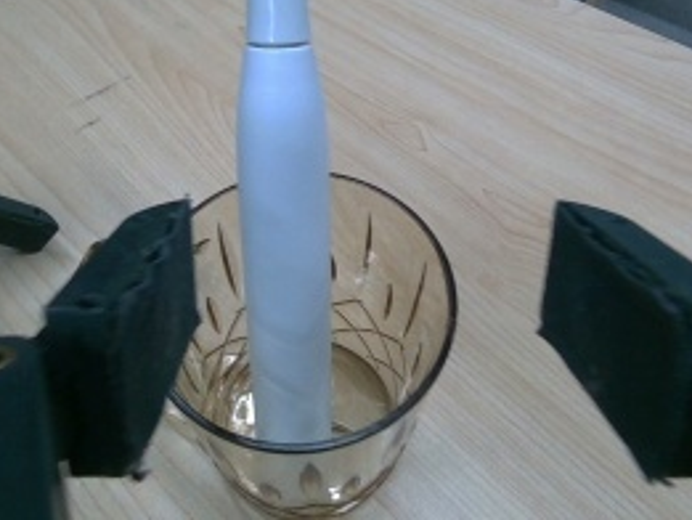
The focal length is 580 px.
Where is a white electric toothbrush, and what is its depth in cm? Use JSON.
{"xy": [282, 115], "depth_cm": 13.2}
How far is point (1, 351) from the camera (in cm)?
6.5
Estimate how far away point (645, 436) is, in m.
0.074
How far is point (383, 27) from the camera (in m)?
0.376
